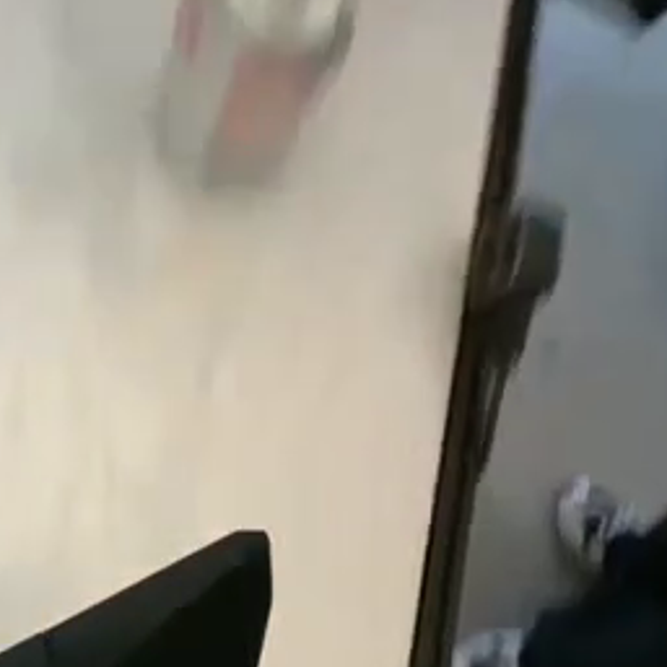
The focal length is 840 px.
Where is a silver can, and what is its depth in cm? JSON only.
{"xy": [263, 16], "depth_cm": 30.9}
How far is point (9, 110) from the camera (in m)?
0.37
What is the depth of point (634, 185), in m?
1.67
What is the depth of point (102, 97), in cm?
39.4
